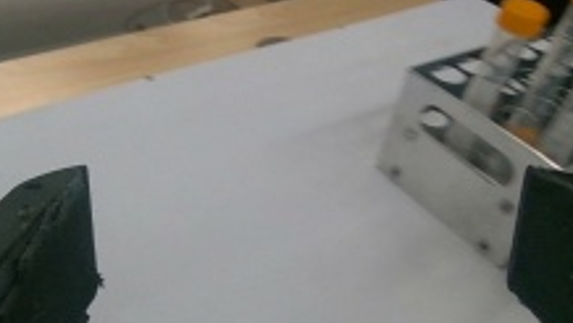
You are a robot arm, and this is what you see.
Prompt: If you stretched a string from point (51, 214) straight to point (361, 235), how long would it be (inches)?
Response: The distance is about 10.4 inches.

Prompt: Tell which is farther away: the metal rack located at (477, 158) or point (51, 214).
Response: The metal rack located at (477, 158) lies farther out.

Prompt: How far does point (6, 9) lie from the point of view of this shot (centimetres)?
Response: I'd estimate 188.2 centimetres.

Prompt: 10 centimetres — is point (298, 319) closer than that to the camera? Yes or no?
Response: No.

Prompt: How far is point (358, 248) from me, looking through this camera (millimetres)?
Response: Estimated at 318 millimetres.

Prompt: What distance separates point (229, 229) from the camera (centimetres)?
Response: Somewhere near 31.4 centimetres.

